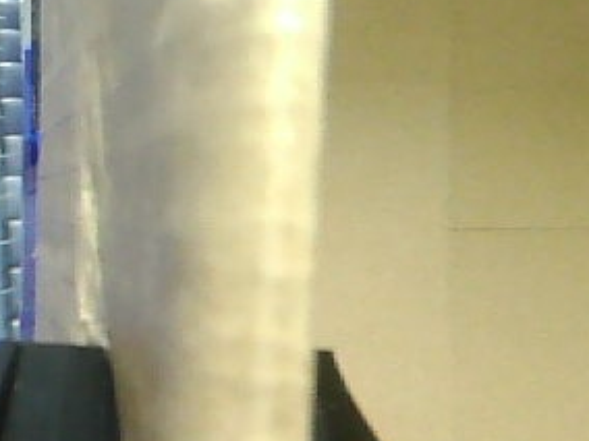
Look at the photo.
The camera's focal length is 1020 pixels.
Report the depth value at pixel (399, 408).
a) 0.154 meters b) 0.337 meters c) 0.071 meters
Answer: b
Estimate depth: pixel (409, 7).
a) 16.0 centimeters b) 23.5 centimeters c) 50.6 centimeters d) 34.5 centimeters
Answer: d
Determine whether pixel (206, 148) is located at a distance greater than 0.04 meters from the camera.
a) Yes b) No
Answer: a
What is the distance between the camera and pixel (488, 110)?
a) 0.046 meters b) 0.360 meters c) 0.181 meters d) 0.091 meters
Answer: b
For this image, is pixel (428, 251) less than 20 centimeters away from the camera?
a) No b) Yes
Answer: a
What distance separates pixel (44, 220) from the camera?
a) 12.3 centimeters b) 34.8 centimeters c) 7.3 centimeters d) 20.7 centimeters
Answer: d
